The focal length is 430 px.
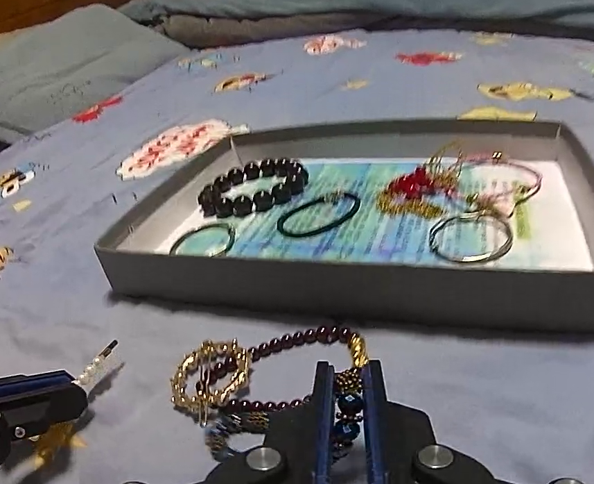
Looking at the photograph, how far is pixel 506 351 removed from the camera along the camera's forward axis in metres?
0.159

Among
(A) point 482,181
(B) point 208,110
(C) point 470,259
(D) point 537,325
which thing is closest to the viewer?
(D) point 537,325

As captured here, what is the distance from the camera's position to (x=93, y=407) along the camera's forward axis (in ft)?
0.602

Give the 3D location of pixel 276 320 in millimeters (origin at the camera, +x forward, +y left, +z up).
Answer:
(209, 10, -38)

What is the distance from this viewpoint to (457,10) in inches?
38.00

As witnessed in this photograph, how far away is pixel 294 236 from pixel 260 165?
12.0cm

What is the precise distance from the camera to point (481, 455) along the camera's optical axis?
0.399 feet

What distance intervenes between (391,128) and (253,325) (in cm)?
20.6

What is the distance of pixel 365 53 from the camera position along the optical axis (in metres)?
0.796

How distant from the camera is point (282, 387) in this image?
0.172 meters

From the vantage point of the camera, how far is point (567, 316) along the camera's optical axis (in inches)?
6.03

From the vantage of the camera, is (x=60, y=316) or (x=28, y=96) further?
(x=28, y=96)

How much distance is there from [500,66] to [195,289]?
62.6cm

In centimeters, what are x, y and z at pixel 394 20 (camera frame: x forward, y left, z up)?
(104.3, -25.2, 61.5)

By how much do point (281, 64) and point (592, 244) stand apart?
2.425ft

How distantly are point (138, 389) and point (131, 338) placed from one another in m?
0.041

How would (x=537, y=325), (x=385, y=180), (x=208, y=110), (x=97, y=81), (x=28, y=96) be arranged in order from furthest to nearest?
(x=97, y=81) > (x=28, y=96) > (x=208, y=110) > (x=385, y=180) > (x=537, y=325)

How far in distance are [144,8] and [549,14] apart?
1288mm

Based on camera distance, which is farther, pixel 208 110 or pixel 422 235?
pixel 208 110

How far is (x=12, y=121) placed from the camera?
2.432 ft

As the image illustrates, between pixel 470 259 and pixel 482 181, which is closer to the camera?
pixel 470 259

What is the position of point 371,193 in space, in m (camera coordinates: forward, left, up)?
(0.305, -0.054, 0.035)

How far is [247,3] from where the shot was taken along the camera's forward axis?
3.875 feet
